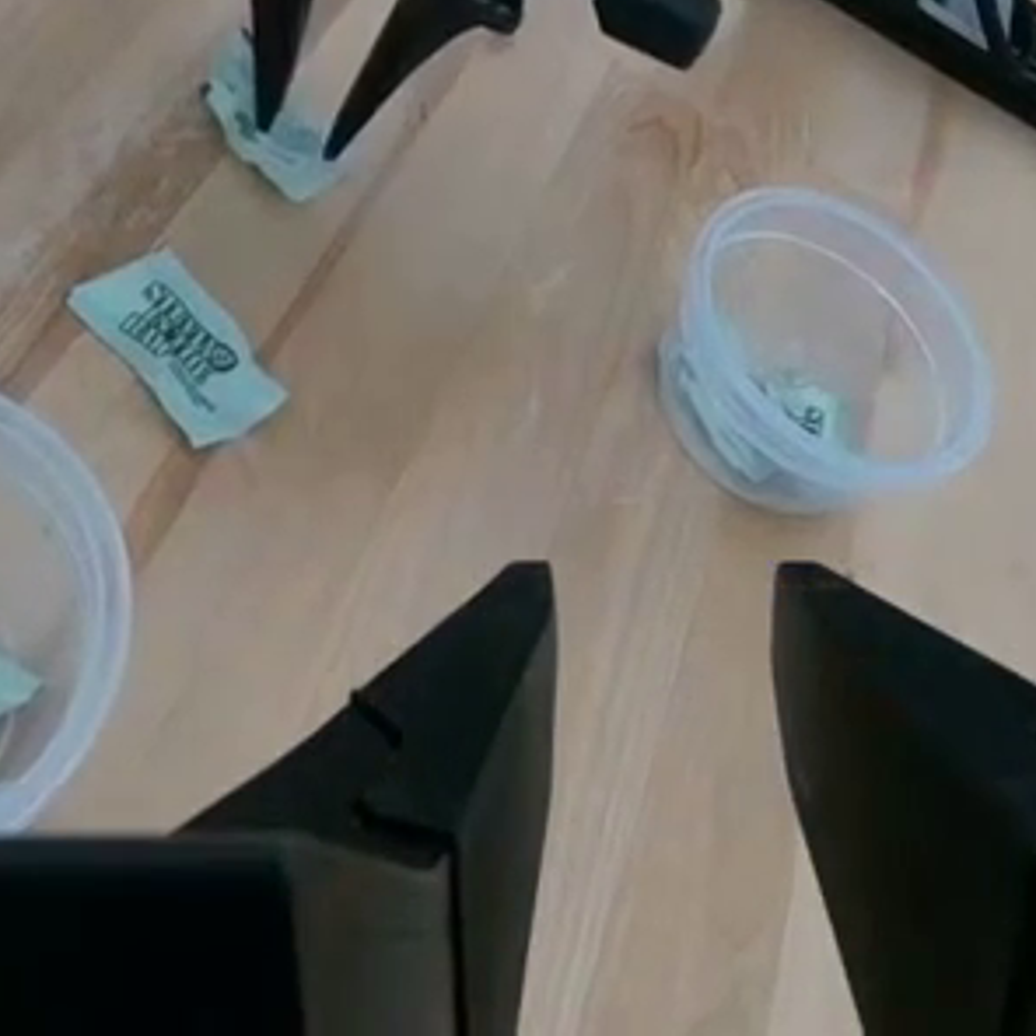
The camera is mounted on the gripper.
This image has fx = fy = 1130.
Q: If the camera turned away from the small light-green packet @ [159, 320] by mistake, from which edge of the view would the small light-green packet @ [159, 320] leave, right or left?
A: left
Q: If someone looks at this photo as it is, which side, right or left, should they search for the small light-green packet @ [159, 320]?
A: left
